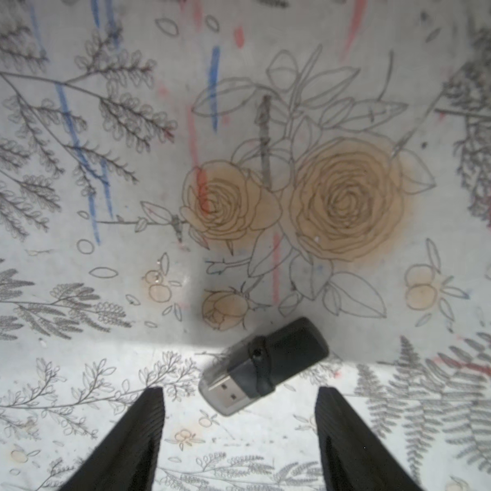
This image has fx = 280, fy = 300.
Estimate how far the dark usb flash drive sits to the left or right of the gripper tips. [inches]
0.5 inches to the right

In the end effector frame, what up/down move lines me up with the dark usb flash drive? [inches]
0.2 inches up

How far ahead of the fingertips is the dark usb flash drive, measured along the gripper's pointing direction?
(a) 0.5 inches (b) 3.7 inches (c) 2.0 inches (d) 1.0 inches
a

